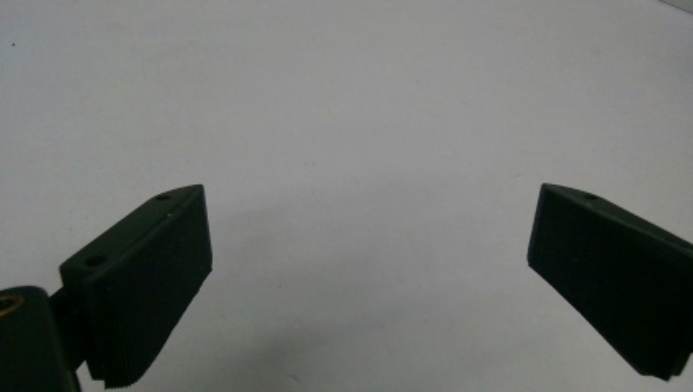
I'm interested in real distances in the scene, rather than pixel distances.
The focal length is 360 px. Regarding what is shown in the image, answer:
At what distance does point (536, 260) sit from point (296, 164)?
111mm

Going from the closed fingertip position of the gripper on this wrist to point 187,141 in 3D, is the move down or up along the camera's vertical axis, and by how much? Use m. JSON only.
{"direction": "up", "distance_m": 0.028}

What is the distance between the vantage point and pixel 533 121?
0.696ft

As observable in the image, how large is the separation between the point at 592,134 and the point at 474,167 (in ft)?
0.292

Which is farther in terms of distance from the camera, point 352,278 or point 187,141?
point 187,141

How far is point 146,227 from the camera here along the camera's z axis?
0.234 feet

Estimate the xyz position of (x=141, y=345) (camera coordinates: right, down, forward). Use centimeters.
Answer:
(-4.0, 2.9, 6.8)

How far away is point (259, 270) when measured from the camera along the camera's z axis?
0.142 metres

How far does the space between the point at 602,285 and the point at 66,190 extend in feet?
0.616

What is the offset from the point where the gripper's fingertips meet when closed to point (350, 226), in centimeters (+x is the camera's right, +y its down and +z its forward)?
(-0.8, 1.1, 4.7)

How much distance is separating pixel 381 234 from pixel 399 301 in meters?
0.030

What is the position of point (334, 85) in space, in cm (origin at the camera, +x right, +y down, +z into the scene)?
(-0.7, -6.3, 20.2)

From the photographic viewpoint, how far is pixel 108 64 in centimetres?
18.4

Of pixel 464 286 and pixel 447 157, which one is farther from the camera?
pixel 447 157

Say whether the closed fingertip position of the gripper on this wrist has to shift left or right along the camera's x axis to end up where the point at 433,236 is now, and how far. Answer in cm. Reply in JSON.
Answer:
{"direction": "right", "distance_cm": 3.0}

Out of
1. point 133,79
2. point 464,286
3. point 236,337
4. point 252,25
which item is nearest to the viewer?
point 236,337

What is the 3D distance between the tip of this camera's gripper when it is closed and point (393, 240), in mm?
52

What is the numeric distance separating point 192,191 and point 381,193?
10.0 centimetres

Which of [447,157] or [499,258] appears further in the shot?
[447,157]

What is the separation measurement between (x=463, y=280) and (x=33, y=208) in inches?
7.04

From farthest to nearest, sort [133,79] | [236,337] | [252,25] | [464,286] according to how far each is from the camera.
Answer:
[252,25] > [133,79] > [464,286] > [236,337]

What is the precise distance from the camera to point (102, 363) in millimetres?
61

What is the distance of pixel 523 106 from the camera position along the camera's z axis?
21.8 cm

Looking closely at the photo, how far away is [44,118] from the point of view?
162mm

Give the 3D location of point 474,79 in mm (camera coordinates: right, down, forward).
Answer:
(81, -74, 224)

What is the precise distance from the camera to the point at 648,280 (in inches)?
2.73

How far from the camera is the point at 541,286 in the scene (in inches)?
6.24
